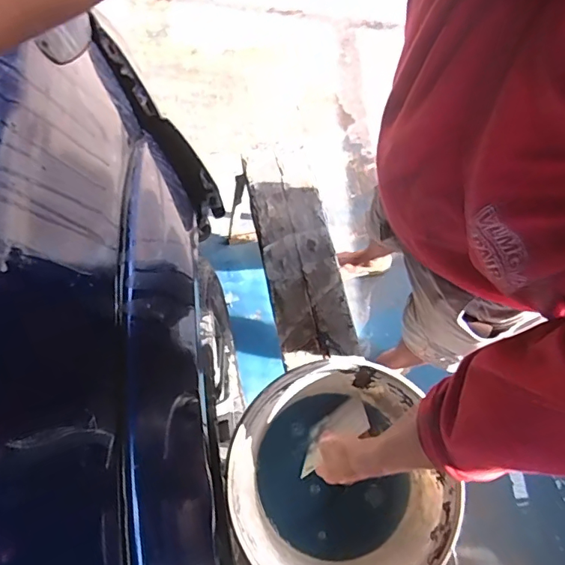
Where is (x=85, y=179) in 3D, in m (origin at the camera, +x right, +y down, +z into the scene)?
(-0.205, -0.108, 0.502)

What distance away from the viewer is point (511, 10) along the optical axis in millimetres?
236

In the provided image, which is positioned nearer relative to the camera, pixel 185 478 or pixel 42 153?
pixel 42 153

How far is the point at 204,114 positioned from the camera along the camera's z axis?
5.895 ft

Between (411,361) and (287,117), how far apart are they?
107.8 cm

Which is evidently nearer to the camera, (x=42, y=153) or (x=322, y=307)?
(x=42, y=153)

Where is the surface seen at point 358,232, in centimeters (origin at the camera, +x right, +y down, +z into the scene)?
(25.7, -16.8, 162.2)

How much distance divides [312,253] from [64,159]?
65.8 centimetres

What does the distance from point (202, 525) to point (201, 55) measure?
1.842 meters

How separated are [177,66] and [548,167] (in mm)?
1977

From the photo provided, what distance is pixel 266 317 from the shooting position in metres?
1.495

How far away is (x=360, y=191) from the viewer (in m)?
1.669

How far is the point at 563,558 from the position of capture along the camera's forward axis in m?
1.293

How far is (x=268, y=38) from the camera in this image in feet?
6.428

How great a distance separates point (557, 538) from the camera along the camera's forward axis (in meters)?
1.311

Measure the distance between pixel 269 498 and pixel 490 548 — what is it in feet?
2.671

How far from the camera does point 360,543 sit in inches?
31.18

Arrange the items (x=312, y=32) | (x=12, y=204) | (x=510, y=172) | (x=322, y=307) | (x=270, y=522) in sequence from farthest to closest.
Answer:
(x=312, y=32) > (x=322, y=307) > (x=270, y=522) > (x=12, y=204) > (x=510, y=172)

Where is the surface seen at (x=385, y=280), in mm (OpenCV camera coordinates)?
(328, -6, 1531)

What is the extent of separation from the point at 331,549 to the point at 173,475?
305 millimetres

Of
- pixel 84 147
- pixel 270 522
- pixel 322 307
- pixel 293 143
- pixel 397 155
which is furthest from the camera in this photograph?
pixel 293 143

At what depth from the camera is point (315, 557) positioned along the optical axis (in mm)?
788
